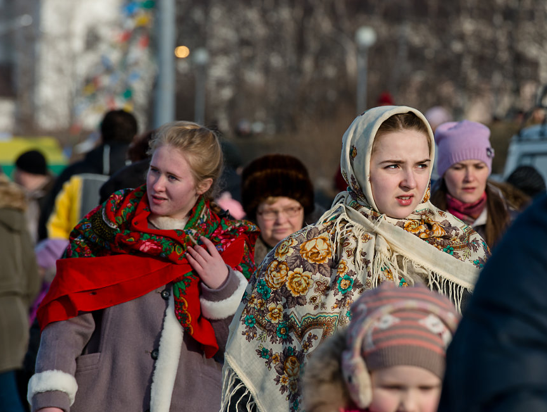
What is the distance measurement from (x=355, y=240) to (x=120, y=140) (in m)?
7.90

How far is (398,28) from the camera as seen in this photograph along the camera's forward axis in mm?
77260

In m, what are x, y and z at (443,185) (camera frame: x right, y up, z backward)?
(0.84, 0.10, -10.31)

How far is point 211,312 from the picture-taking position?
730 centimetres

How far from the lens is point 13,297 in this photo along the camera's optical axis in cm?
1229

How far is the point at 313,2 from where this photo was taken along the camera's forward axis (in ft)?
251

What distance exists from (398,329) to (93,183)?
944 centimetres

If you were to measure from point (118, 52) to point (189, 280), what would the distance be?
24.0 m

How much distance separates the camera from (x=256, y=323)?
6.21 meters

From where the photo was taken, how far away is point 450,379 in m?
3.09

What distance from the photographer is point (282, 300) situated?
6.10m

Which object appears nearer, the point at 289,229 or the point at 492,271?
the point at 492,271

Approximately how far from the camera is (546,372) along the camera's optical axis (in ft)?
9.48

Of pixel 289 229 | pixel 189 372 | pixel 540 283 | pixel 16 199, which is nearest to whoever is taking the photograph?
pixel 540 283

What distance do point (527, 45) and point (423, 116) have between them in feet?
194

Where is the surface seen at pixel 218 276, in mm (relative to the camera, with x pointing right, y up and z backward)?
(-193, -246, -7325)

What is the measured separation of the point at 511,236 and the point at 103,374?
14.4 feet

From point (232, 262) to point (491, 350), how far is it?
182 inches

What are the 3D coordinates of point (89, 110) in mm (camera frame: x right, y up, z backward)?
(-2983, 1553, -34018)

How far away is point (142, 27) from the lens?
98.0 feet

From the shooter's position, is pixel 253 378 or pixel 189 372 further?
pixel 189 372

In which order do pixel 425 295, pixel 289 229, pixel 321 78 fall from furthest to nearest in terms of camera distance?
pixel 321 78, pixel 289 229, pixel 425 295

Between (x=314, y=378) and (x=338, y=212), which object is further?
(x=338, y=212)
